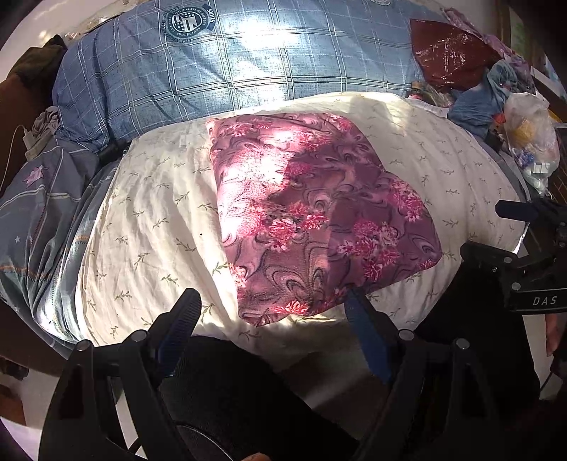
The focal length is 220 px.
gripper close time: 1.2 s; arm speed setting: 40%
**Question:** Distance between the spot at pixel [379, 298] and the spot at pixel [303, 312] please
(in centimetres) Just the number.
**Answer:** 10.8

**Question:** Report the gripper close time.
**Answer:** 1.2 s

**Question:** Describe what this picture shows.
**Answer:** A wide-angle view from above black gripper fingers shows a folded floral cloth lying on a pale patterned sheet, with blue plaid fabric behind it and plastic bags and other cloth items around the edges.

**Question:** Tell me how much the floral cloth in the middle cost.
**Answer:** I can't tell the cloth's price from the photo.

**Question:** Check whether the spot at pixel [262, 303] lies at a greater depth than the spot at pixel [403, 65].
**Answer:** No

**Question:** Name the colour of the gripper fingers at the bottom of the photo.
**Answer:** The gripper fingers are black.

